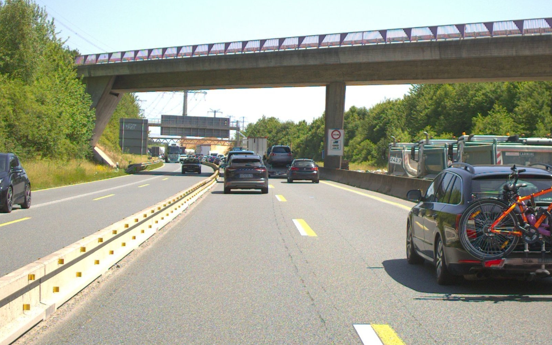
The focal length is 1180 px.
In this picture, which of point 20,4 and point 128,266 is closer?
point 128,266

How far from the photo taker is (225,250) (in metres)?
18.8

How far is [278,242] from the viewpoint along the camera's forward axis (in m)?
20.5

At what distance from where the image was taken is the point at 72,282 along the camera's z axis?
39.8 feet

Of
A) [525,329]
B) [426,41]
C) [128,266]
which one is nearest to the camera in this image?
[525,329]

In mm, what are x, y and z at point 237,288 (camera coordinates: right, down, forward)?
(-437, 1322, 13455)

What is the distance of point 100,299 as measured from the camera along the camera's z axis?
40.8 feet

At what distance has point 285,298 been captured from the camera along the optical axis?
41.5ft

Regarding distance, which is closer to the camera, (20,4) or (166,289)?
(166,289)

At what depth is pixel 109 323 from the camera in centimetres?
1065

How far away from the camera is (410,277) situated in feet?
49.2

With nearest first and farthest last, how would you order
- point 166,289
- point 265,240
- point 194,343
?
point 194,343, point 166,289, point 265,240

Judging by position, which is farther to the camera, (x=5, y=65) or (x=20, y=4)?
(x=20, y=4)

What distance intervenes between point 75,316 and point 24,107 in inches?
2129

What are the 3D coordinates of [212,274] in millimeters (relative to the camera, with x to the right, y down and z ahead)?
(-816, 1296, 15025)

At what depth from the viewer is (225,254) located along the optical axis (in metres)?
18.1

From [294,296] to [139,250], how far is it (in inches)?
216

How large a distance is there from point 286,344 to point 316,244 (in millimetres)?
10672

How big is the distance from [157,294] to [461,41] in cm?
6366

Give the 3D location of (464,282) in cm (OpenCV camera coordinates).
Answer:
(214, 124, 1333)

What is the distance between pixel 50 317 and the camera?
10411 millimetres

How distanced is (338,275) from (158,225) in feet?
24.0

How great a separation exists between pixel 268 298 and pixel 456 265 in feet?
7.53
